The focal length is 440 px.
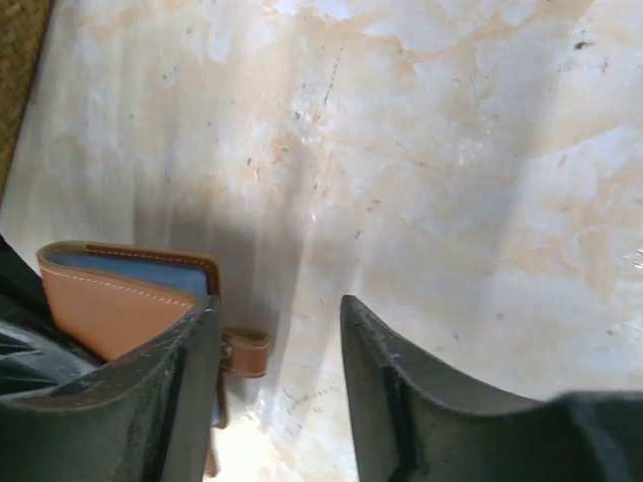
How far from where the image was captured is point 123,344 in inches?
6.71

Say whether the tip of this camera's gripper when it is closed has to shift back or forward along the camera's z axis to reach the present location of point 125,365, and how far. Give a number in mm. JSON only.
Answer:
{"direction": "back", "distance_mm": 65}

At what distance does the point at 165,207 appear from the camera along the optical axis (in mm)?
227

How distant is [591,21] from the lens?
133 millimetres

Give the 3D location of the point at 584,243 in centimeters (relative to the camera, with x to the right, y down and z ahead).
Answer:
(8.4, 0.1, 14.5)

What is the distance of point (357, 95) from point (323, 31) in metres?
0.029

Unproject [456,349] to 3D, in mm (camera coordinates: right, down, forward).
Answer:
(52, 42, 171)

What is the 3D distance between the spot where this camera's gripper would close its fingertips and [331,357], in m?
0.062

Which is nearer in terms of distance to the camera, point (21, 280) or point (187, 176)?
point (21, 280)

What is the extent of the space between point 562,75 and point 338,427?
167 millimetres

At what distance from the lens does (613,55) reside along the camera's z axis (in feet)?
0.434

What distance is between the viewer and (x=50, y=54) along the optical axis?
0.246 metres

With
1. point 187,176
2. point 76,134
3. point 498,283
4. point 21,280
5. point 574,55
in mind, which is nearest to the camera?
point 574,55

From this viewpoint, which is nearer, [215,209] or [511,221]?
[511,221]

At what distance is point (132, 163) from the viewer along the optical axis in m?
0.232

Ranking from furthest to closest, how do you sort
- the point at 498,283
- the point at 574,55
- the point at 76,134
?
the point at 76,134
the point at 498,283
the point at 574,55

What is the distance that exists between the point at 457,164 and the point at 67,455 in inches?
5.67

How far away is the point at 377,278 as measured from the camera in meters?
0.180

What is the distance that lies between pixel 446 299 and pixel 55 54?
0.255 meters

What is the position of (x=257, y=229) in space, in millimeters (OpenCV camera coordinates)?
(-30, -5, 202)

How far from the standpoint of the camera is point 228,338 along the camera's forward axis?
178 mm

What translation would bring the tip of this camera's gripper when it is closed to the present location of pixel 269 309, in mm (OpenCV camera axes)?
(-11, 12, 60)

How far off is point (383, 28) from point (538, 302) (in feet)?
0.367

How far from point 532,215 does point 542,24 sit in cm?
6.0

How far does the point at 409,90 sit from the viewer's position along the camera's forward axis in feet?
0.525

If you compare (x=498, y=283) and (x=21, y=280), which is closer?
(x=498, y=283)

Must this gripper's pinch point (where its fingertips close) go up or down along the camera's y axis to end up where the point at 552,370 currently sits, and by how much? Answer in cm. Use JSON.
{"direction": "down", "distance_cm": 2.4}
